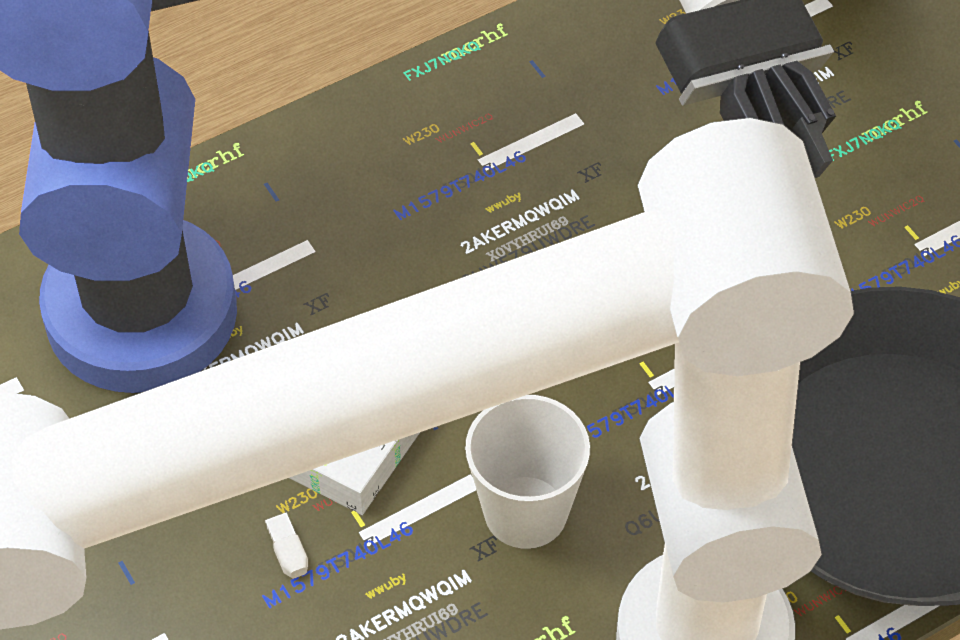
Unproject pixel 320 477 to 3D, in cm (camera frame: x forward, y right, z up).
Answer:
(146.3, -10.3, -10.2)

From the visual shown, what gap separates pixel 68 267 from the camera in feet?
4.67

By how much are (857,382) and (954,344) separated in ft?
0.23

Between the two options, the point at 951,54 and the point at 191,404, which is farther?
the point at 951,54

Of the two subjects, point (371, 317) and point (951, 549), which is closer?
point (371, 317)

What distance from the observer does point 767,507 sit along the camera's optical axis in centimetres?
121.3

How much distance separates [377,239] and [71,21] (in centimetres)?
40.8

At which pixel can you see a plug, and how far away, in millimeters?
(287,546), 1443 millimeters

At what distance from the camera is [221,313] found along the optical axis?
1.52 meters

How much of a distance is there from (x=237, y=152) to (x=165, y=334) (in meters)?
0.19

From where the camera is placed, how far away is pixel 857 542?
145.7cm

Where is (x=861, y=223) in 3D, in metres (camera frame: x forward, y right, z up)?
(1.607, 0.271, 0.068)

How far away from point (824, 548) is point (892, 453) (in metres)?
0.09

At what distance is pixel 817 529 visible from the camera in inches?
57.56

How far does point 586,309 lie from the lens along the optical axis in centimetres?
105.2

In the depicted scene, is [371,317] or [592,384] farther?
[592,384]

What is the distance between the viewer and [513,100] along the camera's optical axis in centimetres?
167.2

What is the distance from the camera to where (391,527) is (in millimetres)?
1468
